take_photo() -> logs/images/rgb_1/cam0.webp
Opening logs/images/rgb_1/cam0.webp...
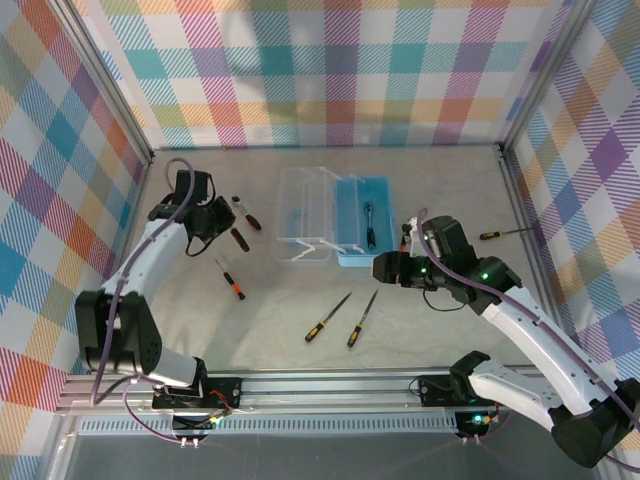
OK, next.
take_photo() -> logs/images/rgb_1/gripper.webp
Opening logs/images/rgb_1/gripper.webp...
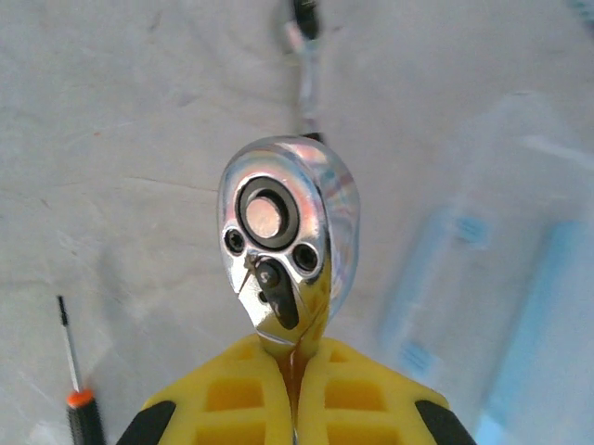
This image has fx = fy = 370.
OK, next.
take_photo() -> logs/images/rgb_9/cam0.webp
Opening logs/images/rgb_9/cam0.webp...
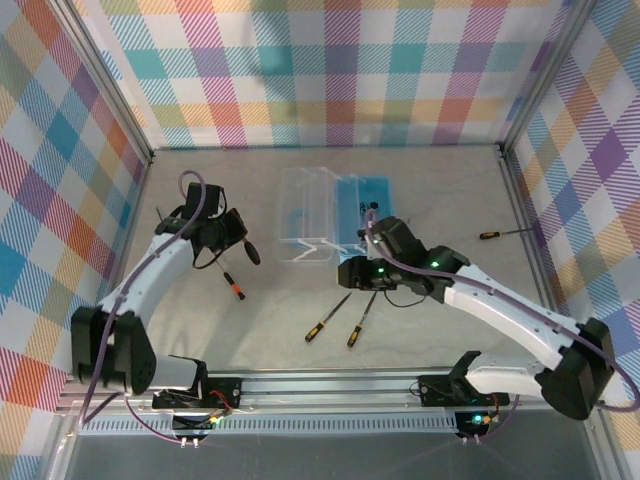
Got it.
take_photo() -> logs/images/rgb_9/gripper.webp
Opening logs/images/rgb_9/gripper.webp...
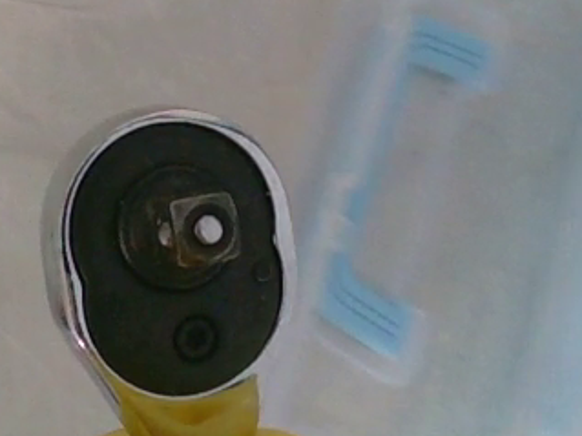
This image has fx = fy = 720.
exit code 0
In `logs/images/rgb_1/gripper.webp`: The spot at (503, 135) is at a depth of 31.3 cm.
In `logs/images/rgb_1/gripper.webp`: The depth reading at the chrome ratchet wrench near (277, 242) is 7.3 cm.
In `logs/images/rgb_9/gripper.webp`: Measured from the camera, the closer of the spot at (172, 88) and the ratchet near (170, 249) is the ratchet near (170, 249).
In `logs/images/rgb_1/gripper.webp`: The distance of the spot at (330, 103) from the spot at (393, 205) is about 8.6 cm.
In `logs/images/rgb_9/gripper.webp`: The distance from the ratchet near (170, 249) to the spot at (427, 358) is 24.6 cm.
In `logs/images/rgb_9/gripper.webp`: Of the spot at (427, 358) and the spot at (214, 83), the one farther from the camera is the spot at (427, 358).
